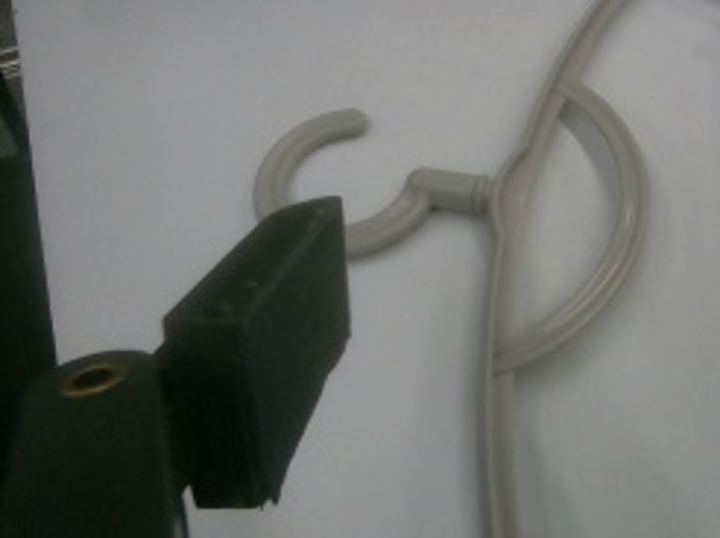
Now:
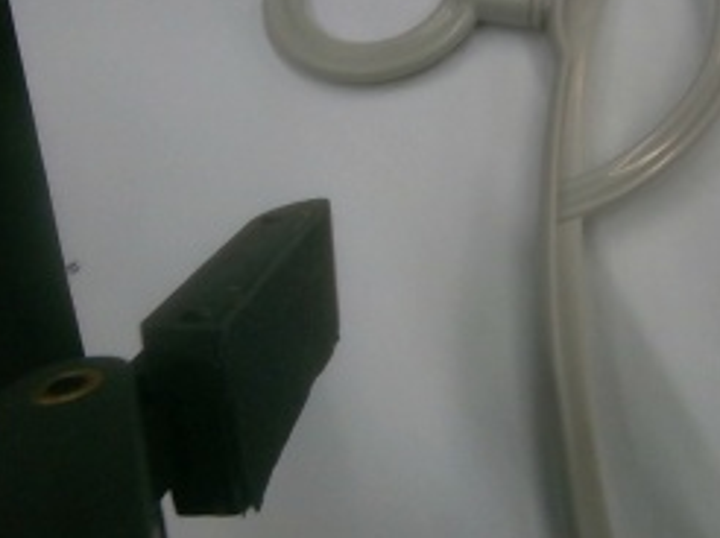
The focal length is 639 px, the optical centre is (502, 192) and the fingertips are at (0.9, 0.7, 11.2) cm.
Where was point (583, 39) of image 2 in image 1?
[517, 220]
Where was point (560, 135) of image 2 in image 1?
[497, 302]
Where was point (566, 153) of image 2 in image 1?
[503, 317]
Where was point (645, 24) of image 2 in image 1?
[567, 208]
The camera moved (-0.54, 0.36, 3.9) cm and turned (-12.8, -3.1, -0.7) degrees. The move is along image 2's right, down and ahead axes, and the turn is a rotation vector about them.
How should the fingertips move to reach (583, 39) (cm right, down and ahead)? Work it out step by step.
Same point in image 1: (517, 220)
Lens distortion: small
With the camera's turn undone = (517, 220) rotated by (12.8, 3.1, 0.7) degrees = (553, 76)
Disparity in y = 76 - 39 = 37 px
Pixels from centre = 76 - 192 = -116 px
Depth = (focal length × move down - pixels from centre × move ahead) / disparity = (639 × 0.36 - (-116) × 3.9) / 37 = (230.04 - (-452.4)) / 37 = 682.44 / 37 = 18.4 cm
Right of the camera = (x - centre x) × depth / focal length = (583 - 502) × 18.4 / 639 = 2.3 cm
Down from the camera = (y - centre y) × depth / focal length = (39 - 192) × 18.4 / 639 = -4.4 cm
Offset = (right, down, depth) - fingertips = (2.3, -4.4, 18.4) - (0.9, 0.7, 11.2) = (1.4, -5.1, 7.2) cm
Between the fingers? no
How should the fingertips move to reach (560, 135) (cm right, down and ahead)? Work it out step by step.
Same point in image 1: (497, 302)
Lens distortion: small
With the camera's turn undone = (497, 302) rotated by (12.8, 3.1, 0.7) degrees = (531, 158)
Disparity in x = 531 - 560 = -29 px
Pixels from centre = 531 - 502 = 29 px
Depth = (focal length × move right - pixels from centre × move ahead) / disparity = (639 × (-0.54) - 29 × 3.9) / (-29) = (-345.06 - 113.1) / (-29) = -458.16 / (-29) = 15.8 cm
Right of the camera = (x - centre x) × depth / focal length = (560 - 502) × 15.8 / 639 = 1.4 cm
Down from the camera = (y - centre y) × depth / focal length = (135 - 192) × 15.8 / 639 = -1.4 cm
Offset = (right, down, depth) - fingertips = (1.4, -1.4, 15.8) - (0.9, 0.7, 11.2) = (0.5, -2.1, 4.6) cm
Between the fingers? no
